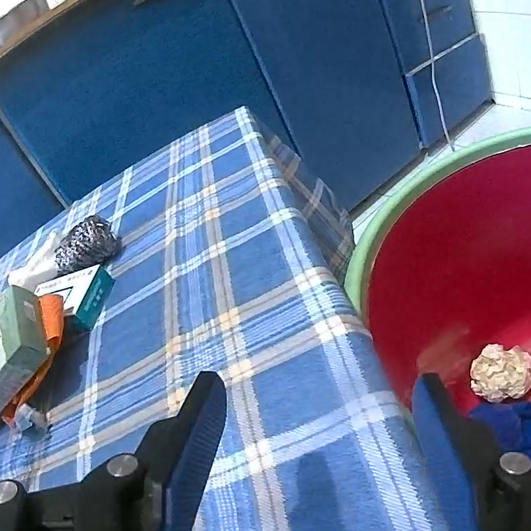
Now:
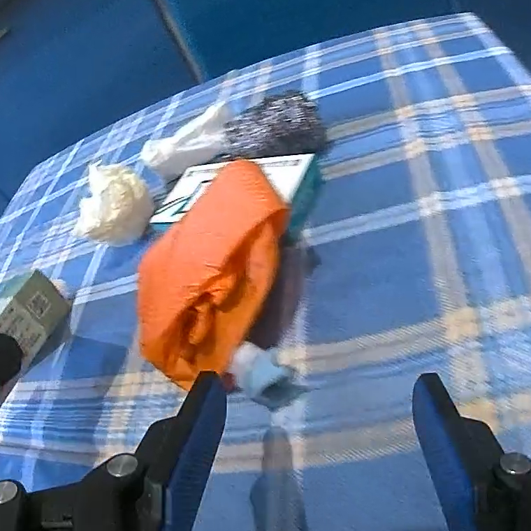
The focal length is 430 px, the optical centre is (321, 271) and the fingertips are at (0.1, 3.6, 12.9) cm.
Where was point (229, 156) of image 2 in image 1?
[59, 273]
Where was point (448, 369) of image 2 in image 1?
[164, 376]
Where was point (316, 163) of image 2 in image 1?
[104, 269]
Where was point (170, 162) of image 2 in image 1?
[27, 284]
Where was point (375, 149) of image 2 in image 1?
[148, 246]
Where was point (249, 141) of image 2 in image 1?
[66, 260]
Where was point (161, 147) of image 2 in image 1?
[20, 274]
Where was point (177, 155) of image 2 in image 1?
[30, 278]
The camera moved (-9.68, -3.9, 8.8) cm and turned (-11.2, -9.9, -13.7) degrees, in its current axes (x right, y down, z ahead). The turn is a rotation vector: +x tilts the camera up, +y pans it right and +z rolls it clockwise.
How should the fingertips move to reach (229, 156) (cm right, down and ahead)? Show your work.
In image 1: (59, 273)
Lens distortion: too large to triangulate
Estimated depth ≈ 25.5 cm
Right of the camera ≈ -5.7 cm
Down from the camera ≈ -7.1 cm
Offset = (right, down, depth) − fingertips = (-5.7, -7.1, 25.5) − (0.1, 3.6, 12.9) = (-5.8, -10.7, 12.6) cm
Between the fingers? no
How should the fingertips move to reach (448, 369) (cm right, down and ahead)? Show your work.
In image 1: (164, 376)
Lens distortion: too large to triangulate
Estimated depth ≈ 14.5 cm
Right of the camera ≈ 4.5 cm
Down from the camera ≈ 3.5 cm
Offset = (right, down, depth) − fingertips = (4.5, 3.5, 14.5) − (0.1, 3.6, 12.9) = (4.4, -0.1, 1.6) cm
Between the fingers? no
